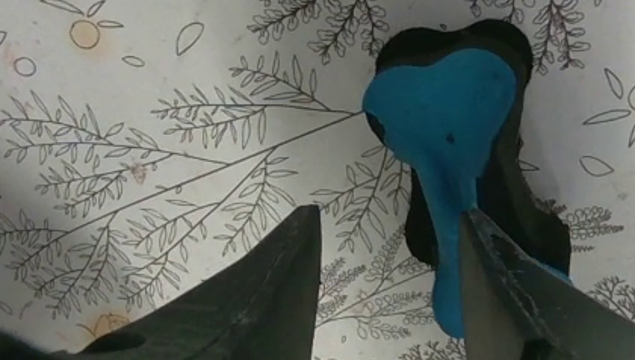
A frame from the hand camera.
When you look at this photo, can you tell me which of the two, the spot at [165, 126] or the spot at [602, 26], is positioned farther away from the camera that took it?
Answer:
the spot at [165, 126]
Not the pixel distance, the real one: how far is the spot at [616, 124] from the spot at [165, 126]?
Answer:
~12.1 cm
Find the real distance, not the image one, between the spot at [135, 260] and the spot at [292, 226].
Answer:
~9.9 cm
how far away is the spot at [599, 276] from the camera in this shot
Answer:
~18.0 cm
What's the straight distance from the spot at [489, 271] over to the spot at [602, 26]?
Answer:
~7.9 cm
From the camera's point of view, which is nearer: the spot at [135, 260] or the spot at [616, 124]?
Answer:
the spot at [616, 124]
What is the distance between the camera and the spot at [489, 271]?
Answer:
~10.2 cm
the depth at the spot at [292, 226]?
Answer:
~13.2 cm
